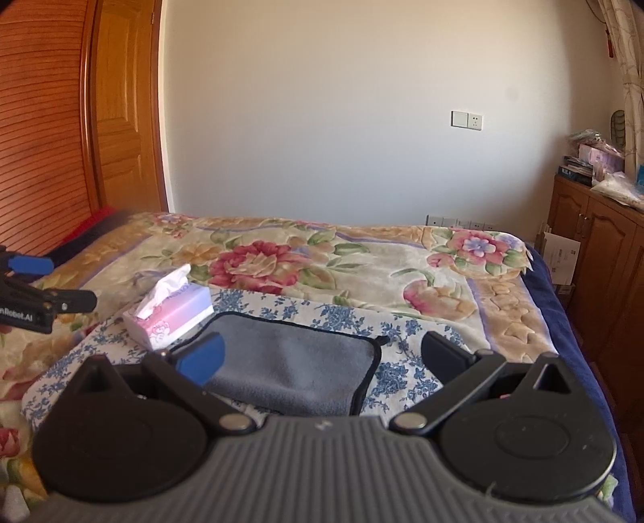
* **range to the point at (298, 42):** 1296 millimeters
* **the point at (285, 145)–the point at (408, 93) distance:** 743 millimeters
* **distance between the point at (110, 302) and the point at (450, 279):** 827 millimeters
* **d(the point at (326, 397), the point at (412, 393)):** 123 millimeters
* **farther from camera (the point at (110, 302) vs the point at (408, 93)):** the point at (408, 93)
